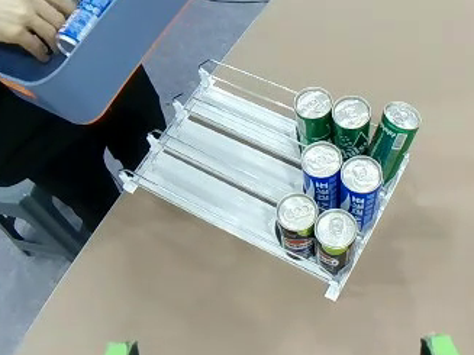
Input: Which direction, right or left, would a robot push the blue bin at <74, 87> to get it to the dark can at <335, 226>?
Output: right
Input: Toward which side of the frame must the dark can at <335, 226> be moved to get to the blue can at <81, 22>? Say left or right.
Output: left
Input: Is the dark can at <335, 226> narrow enough for the fingers, given they open to 9 centimeters?
Output: yes
Input: Answer up or down. In the frame, which way is the dark can at <335, 226> from the blue bin at <74, 87>?
Output: down
Input: Take the dark can at <335, 226> as the reference point: in the frame, is the blue can at <81, 22> up or down from it?
Output: up
